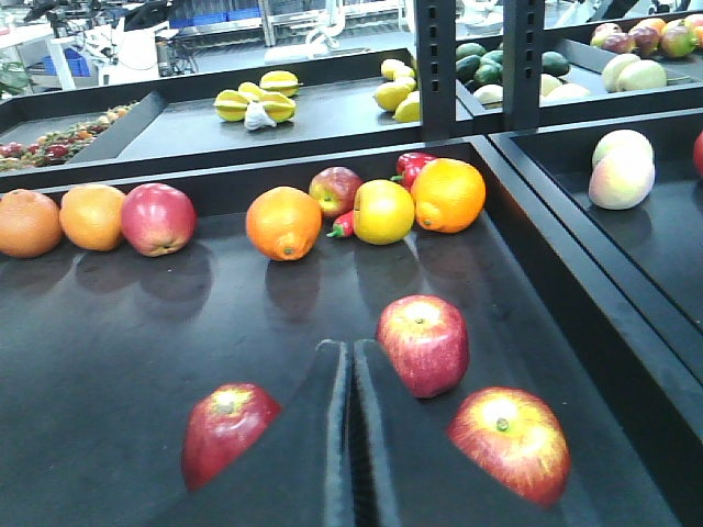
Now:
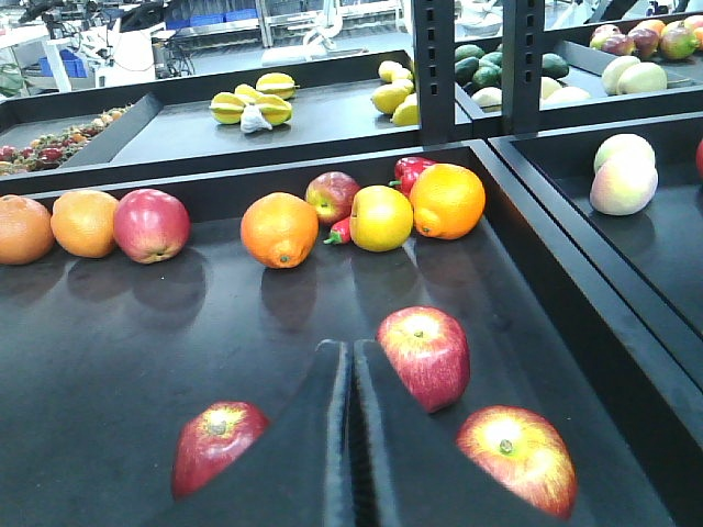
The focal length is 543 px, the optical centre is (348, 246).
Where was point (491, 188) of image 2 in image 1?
[491, 182]
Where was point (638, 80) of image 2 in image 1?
[638, 78]
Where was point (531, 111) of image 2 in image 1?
[531, 107]
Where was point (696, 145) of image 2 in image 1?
[694, 141]
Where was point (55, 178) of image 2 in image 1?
[62, 173]
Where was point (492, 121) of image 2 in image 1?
[493, 117]
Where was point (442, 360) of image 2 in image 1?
[442, 346]
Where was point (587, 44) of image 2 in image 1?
[587, 42]
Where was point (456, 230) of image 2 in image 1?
[456, 223]
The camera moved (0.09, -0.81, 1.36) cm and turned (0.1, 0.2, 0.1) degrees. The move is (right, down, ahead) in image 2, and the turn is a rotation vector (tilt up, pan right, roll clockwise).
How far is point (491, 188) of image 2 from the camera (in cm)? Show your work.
Match in image 1: (491, 182)
Lens distortion: small
With the camera's turn undone = (491, 182) rotated by (-0.1, -0.2, -0.1) degrees = (489, 183)
Shift in y = 183 - 188 = -5 px, too small to triangulate
Estimated depth ≈ 66.9 cm
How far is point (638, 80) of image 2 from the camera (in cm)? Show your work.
Match in image 1: (638, 78)
Lens distortion: small
With the camera's turn undone = (638, 78) rotated by (-0.1, -0.2, -0.1) degrees = (635, 79)
Shift in x = 635 - 638 = -3 px, too small to triangulate
Estimated depth ≈ 102.4 cm
